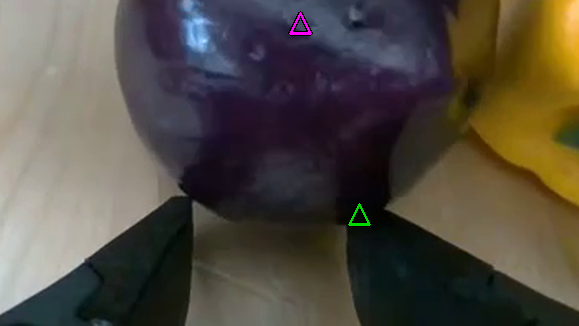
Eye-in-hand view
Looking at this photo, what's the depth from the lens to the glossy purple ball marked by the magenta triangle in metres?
0.066 m from the camera.

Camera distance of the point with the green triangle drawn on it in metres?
0.089 m, roughly.

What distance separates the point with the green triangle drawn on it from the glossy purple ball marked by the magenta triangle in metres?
Best guess: 0.035 m.

